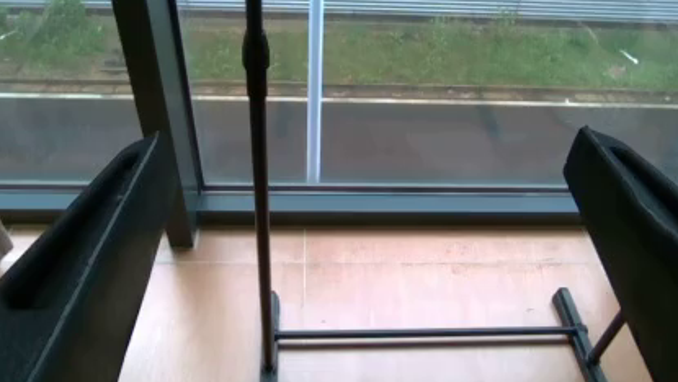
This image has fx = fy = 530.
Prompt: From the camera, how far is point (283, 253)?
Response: Roughly 140.3 cm from the viewpoint.

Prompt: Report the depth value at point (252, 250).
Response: Close to 140.6 cm.

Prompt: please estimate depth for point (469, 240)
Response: It's about 148.7 cm away.

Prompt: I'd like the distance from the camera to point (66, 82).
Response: Maybe 123.9 cm.

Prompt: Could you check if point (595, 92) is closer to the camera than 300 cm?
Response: Yes.

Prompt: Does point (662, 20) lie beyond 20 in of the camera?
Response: Yes.

